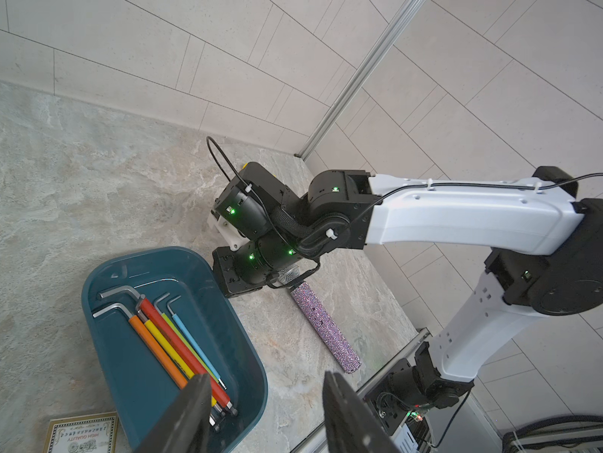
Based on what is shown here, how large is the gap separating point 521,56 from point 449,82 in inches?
5.18

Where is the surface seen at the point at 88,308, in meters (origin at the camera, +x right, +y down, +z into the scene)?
(-0.226, 0.081, 0.239)

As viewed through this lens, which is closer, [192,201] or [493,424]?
[192,201]

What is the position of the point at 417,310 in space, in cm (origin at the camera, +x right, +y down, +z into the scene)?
(32.2, 22.3, 75.4)

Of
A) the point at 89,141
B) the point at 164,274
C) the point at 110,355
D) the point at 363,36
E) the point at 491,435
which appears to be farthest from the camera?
the point at 363,36

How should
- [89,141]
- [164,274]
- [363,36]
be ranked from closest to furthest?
[164,274], [89,141], [363,36]

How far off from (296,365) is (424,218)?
30.4 centimetres

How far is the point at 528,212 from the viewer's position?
26.1 cm

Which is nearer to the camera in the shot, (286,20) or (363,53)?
(286,20)

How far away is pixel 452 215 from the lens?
0.883 ft

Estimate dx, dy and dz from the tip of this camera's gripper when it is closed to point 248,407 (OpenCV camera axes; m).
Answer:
(-0.059, 0.170, 0.228)

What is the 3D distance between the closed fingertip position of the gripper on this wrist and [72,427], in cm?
26.6

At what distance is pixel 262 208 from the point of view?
29.4 cm

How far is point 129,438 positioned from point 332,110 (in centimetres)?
93.7

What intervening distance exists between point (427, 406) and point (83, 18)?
2.930 ft

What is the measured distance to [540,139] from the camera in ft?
2.010

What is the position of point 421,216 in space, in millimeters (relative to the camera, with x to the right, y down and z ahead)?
(118, -9, 271)

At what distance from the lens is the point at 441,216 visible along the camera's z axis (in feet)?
0.885

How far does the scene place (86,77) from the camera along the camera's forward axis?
0.472 metres

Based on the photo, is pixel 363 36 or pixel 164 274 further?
pixel 363 36

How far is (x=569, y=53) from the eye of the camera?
586mm

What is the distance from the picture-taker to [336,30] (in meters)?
0.708

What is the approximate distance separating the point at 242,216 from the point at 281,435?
292 millimetres

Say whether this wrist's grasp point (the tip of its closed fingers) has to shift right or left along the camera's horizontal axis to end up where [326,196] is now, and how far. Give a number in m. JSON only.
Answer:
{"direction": "right", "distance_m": 0.035}

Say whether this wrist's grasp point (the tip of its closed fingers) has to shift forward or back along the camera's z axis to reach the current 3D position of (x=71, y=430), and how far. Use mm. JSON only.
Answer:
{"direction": "forward", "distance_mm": 113}

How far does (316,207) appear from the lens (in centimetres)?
27.1

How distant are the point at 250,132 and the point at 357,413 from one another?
0.819 metres
